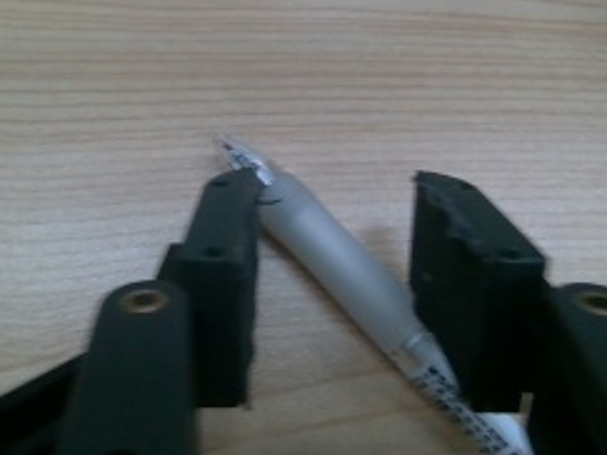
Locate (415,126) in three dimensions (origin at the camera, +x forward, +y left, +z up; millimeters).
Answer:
(124, -26, 23)

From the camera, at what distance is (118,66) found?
120mm

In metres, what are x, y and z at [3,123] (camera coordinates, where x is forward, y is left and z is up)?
(0.112, 0.065, 0.022)

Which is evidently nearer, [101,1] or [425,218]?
[425,218]

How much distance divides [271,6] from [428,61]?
40mm

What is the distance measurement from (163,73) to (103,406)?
0.086 metres

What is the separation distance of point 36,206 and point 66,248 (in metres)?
0.011

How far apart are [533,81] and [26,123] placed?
11.8 cm

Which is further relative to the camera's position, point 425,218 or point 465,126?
point 465,126

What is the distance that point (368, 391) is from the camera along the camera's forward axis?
0.106m

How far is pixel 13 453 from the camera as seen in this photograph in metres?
0.061

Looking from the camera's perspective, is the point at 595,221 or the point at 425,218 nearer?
the point at 425,218

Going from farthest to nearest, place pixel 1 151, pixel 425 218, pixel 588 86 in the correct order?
pixel 588 86 → pixel 1 151 → pixel 425 218

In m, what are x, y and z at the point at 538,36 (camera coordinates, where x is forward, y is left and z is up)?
(0.136, -0.059, 0.048)

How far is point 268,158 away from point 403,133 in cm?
3.2

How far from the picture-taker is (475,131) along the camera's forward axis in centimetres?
12.6

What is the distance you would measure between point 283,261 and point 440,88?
0.057 m

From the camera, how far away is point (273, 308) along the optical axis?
10.8 centimetres

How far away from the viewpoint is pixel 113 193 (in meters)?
0.111

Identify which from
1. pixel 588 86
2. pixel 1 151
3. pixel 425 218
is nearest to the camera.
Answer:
pixel 425 218

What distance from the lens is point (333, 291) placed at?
107mm

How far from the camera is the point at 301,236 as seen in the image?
0.105 meters

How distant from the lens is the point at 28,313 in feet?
0.335
